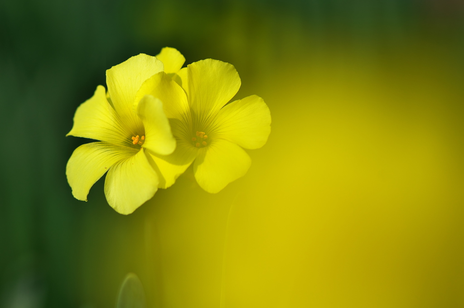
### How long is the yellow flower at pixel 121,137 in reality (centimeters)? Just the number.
3.4

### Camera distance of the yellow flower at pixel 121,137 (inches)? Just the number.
3.9

